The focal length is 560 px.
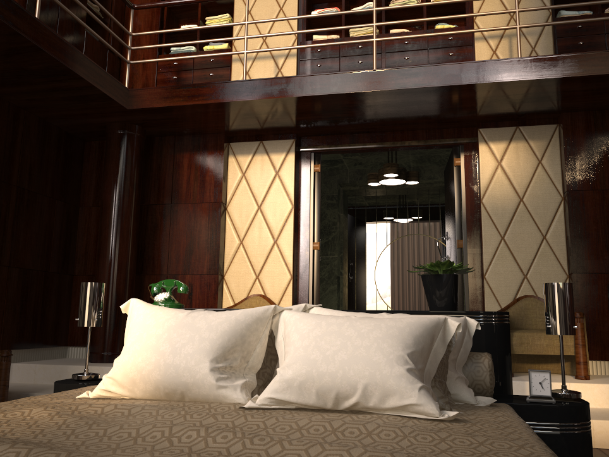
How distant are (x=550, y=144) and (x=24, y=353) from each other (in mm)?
4361

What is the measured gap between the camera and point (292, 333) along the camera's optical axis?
158cm

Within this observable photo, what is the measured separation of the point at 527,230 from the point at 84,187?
3.76 m

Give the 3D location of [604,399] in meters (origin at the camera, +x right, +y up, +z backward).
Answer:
(1.76, -1.00, -3.28)

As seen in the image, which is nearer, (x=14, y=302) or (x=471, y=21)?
(x=14, y=302)

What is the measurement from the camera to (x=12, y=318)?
4.19 metres

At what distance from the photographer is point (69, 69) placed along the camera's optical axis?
3.63 m

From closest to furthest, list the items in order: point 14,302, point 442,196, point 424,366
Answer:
point 424,366
point 14,302
point 442,196

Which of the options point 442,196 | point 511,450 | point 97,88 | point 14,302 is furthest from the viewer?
point 442,196

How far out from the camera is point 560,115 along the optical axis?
4.28 metres

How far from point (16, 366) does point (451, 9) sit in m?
4.58

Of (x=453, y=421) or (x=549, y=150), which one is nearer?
(x=453, y=421)

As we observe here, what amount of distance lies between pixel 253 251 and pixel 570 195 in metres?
2.49

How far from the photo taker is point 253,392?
5.38ft

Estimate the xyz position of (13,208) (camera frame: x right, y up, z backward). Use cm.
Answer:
(-218, 15, -422)

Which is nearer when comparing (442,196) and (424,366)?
(424,366)

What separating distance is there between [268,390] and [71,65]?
3.00 meters

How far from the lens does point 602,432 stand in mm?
2849

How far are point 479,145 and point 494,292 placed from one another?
1165 millimetres

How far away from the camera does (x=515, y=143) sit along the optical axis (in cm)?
436

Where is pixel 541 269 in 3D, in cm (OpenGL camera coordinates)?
(177, -31, -417)

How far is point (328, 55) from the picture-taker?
4.89 m

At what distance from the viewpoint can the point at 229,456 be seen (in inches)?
38.4
